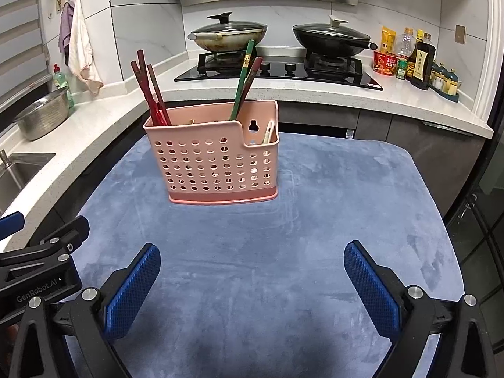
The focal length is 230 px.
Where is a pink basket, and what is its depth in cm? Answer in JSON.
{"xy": [215, 159], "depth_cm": 31.2}
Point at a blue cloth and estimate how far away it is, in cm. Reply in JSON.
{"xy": [252, 317], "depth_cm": 23.3}
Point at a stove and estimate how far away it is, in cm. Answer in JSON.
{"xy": [346, 71], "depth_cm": 75.9}
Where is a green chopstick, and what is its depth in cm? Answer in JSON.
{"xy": [250, 43], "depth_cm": 25.5}
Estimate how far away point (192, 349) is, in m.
0.200
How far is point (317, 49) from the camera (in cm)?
75.0
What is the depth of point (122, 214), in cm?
35.6
